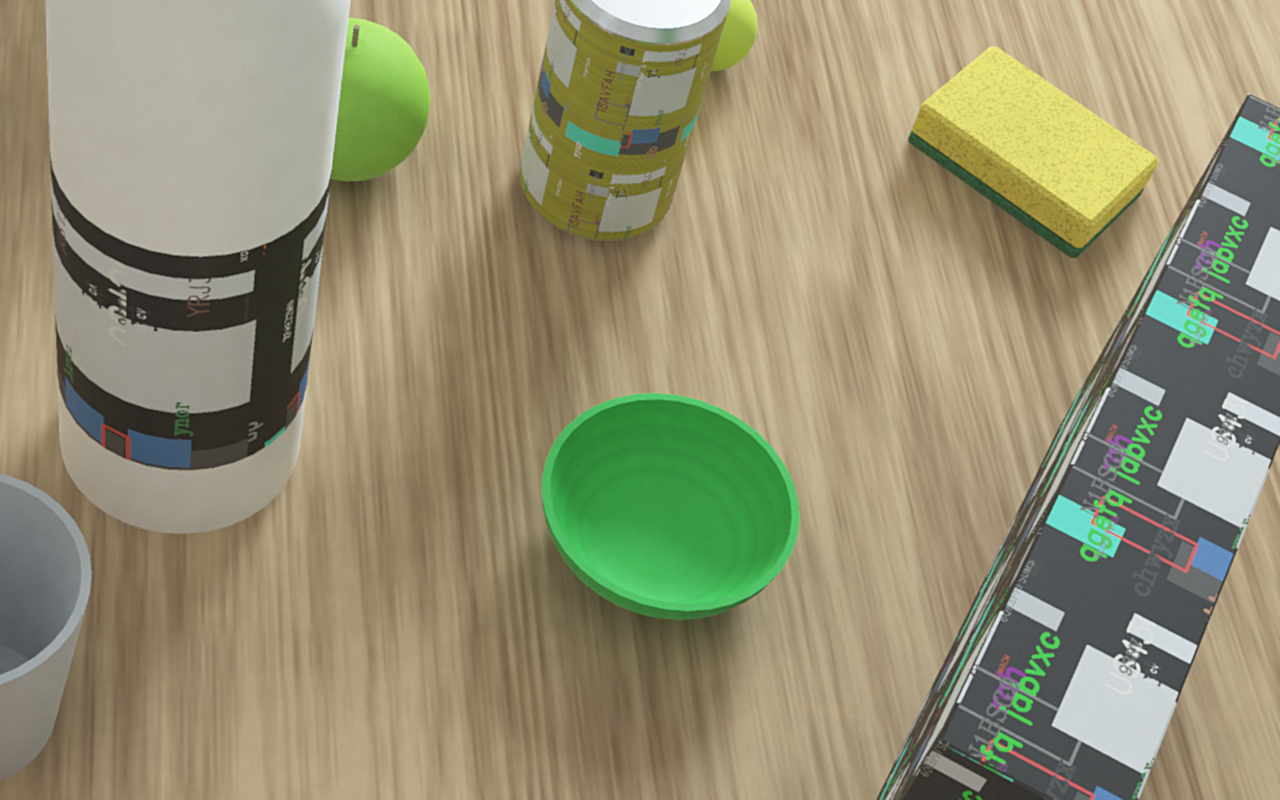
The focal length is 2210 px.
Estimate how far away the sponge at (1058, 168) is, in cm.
97.9
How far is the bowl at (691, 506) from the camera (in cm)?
83.2
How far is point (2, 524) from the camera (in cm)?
71.5
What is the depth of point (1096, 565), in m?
0.622
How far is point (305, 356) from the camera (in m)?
0.771
